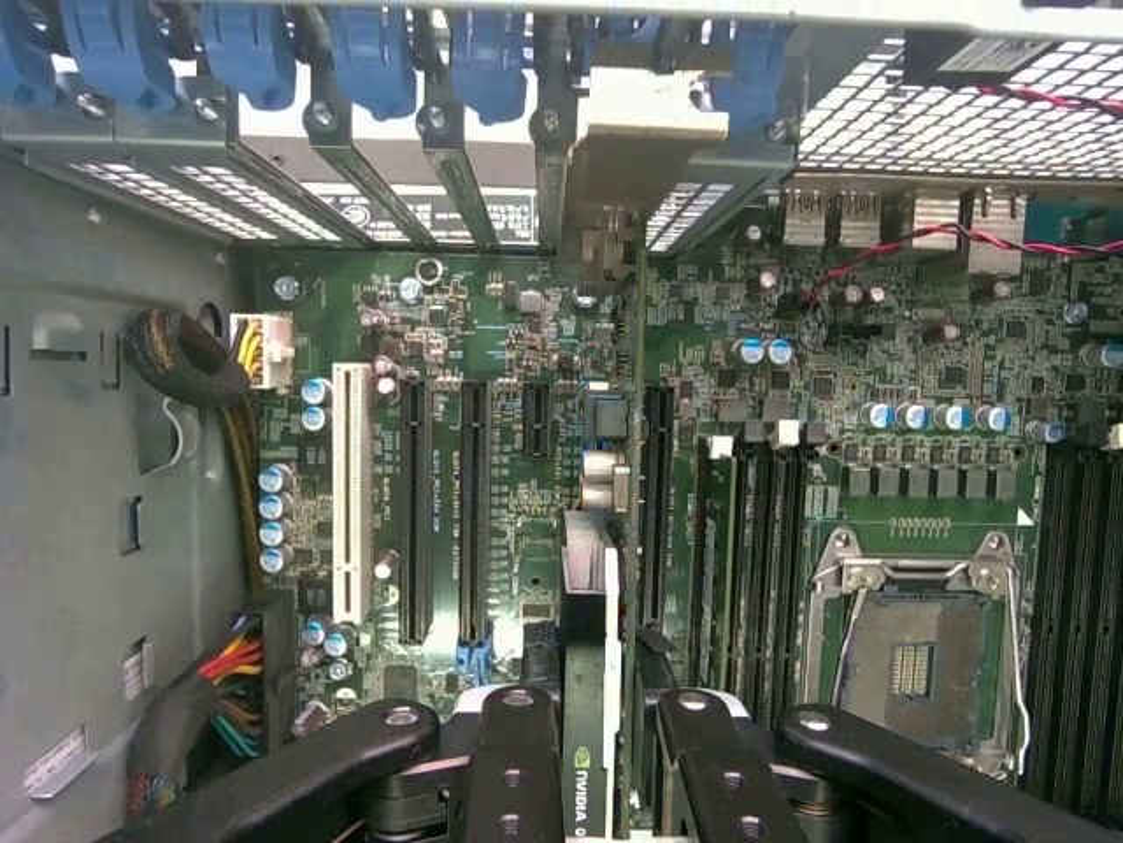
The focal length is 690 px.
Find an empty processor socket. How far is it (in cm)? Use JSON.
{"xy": [913, 661], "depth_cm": 24.6}
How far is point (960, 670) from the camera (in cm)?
24.6
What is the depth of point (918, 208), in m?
0.206
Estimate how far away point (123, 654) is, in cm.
17.5
